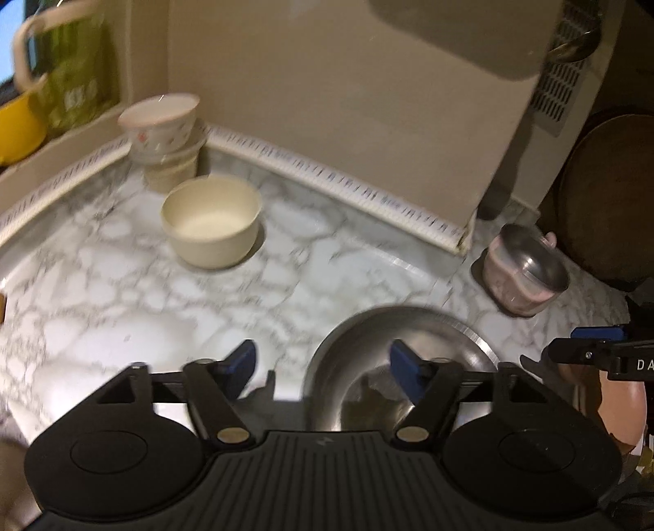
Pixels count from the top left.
What depth does the camera see pixel (x=496, y=396) at in m? Answer in a sentence.

The depth is 0.07 metres.

What depth does the camera see pixel (x=330, y=166) at in m? Answer in a sentence.

The depth is 0.37 metres.

What depth does the camera see pixel (x=262, y=359) at in m? Answer in a sentence.

The depth is 0.27 metres.

